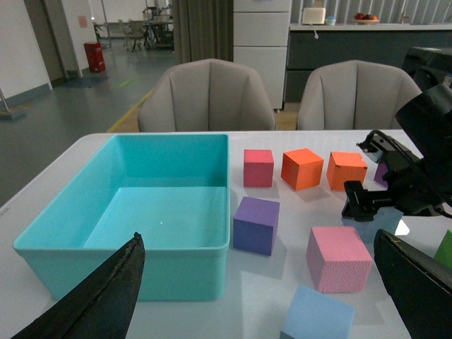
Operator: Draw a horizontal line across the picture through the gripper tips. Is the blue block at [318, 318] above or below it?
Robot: Below.
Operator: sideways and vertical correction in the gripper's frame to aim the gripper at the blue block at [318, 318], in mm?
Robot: Right 82 mm; down 190 mm.
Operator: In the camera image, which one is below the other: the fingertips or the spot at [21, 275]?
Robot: The spot at [21, 275].
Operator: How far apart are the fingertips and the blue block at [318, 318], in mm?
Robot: 225 mm.
